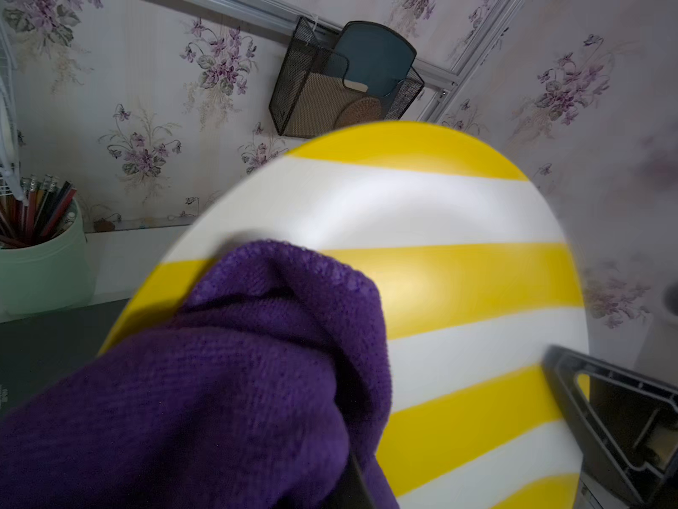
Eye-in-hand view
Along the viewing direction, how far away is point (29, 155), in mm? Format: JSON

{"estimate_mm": 377}

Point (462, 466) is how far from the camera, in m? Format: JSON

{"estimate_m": 0.144}

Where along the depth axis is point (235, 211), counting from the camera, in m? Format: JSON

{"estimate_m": 0.077}

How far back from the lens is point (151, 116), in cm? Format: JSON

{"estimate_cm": 43.6}

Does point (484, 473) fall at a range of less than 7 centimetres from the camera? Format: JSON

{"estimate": false}

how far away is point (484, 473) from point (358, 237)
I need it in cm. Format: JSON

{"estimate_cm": 13.5}

